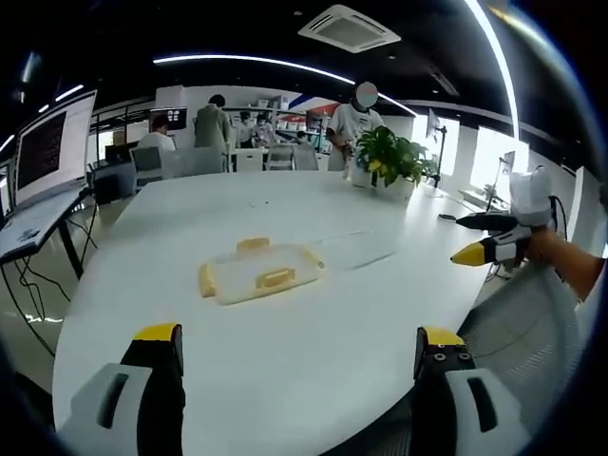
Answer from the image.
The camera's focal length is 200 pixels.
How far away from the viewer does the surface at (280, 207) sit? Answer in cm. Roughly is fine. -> That's 60cm.
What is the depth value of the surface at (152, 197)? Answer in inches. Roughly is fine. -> Depth: 25in.
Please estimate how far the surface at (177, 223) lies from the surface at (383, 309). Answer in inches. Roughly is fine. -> The distance is about 19in.
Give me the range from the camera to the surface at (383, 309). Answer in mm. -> The camera is 264mm from the surface at (383, 309).
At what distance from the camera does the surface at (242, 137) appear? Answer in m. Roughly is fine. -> Estimated at 4.62m.
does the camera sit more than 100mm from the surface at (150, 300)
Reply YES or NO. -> YES.
